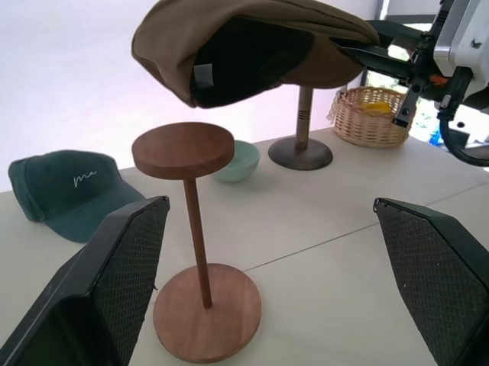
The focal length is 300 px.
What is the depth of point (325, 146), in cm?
75.7
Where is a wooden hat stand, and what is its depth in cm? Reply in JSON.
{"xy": [208, 308], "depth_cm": 38.3}
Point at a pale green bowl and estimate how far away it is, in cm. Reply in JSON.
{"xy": [250, 155], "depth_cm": 65.9}
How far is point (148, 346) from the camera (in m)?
0.35
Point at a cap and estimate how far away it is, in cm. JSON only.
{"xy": [66, 190], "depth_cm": 54.0}
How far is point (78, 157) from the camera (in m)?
0.56
